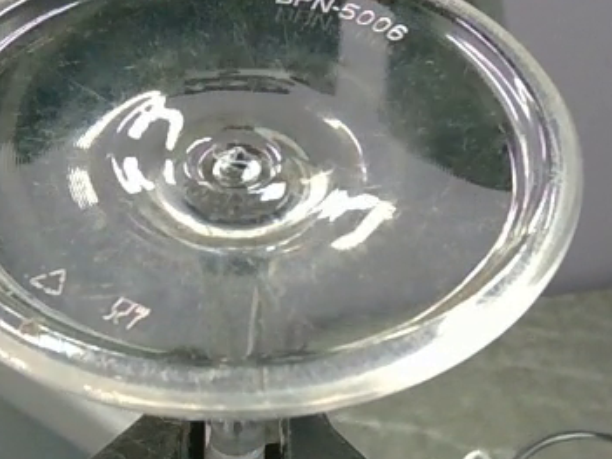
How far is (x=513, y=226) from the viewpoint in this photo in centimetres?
7.6

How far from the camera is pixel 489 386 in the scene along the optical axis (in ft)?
2.290

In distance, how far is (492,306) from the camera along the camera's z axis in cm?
6.7

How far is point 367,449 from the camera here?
0.667 m

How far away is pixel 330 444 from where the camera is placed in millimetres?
94

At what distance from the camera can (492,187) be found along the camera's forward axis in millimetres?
80

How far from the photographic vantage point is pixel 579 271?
0.782 metres

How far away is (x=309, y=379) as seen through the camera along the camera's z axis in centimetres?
6.2

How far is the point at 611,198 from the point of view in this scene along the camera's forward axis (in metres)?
0.733

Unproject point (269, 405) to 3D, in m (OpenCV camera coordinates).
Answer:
(-0.003, 0.014, 0.060)
